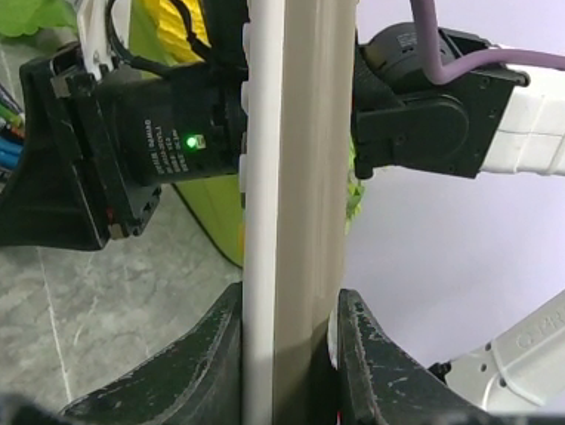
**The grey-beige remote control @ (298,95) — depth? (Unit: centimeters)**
Maybe 11 centimeters.

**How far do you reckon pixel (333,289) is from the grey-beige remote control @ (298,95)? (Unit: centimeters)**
Around 4 centimeters.

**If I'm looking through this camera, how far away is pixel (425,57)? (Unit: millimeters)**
Roughly 256 millimeters.

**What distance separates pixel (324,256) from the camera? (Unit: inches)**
The camera is 5 inches from pixel (324,256).

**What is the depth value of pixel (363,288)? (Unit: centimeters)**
That's 81 centimeters.

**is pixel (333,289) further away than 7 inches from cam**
no

